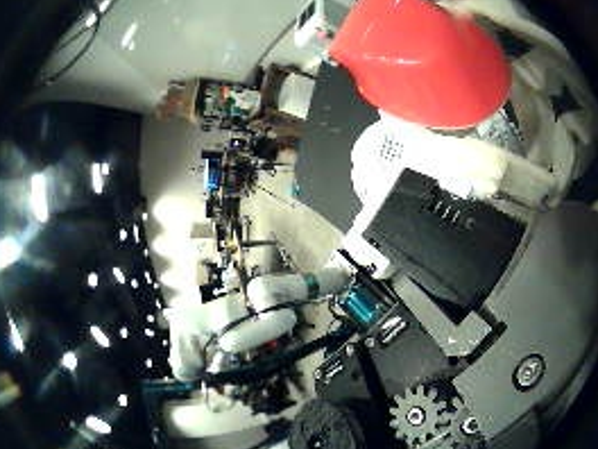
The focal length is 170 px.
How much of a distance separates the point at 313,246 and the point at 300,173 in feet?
4.455

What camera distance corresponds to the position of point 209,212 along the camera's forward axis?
17.002 feet

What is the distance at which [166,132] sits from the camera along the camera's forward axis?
4.048 m

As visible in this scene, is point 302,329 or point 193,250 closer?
point 302,329

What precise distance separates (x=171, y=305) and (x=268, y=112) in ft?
26.389

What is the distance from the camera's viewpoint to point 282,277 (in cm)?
49.0

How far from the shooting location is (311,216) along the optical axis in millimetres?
2023

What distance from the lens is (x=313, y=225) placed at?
1.983 metres

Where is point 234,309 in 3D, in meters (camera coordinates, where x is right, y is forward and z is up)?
(-0.160, 0.382, -0.207)

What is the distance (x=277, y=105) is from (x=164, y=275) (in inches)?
278.33

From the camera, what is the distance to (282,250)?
8.823 feet

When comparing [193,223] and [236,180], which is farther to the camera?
[193,223]

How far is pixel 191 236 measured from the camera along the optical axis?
16.176 feet

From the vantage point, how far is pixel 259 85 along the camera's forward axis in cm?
116.8

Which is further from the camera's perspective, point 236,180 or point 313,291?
point 236,180

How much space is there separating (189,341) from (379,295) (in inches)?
22.17

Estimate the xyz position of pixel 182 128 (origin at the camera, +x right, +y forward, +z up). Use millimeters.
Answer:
(-3538, 4177, 2889)

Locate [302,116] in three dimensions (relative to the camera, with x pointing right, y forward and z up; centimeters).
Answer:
(1.6, 111.5, 77.2)

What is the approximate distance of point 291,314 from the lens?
399 mm

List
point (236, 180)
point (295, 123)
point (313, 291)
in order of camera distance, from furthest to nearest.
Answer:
point (236, 180), point (295, 123), point (313, 291)

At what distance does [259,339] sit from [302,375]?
287.2cm

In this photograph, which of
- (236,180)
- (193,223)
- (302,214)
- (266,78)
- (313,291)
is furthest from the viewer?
(193,223)

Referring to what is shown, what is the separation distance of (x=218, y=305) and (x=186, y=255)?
20.994ft
